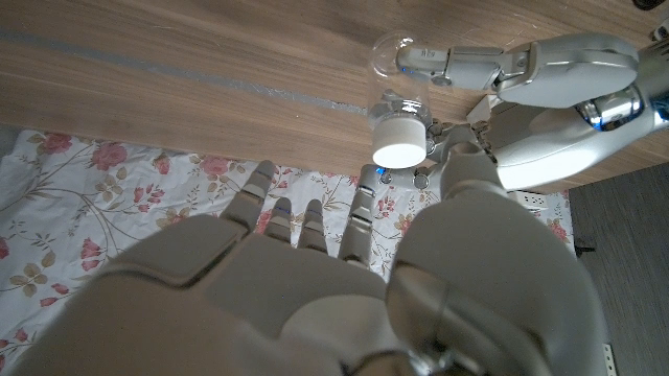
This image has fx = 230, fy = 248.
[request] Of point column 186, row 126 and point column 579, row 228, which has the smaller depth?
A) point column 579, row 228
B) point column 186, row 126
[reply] B
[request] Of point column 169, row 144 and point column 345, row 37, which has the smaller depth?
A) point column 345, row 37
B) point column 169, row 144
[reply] A
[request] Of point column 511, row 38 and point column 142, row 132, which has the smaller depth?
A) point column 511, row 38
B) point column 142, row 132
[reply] A
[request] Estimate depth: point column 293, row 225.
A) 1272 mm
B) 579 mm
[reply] B
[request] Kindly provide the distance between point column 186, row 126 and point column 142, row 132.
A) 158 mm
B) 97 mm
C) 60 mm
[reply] B
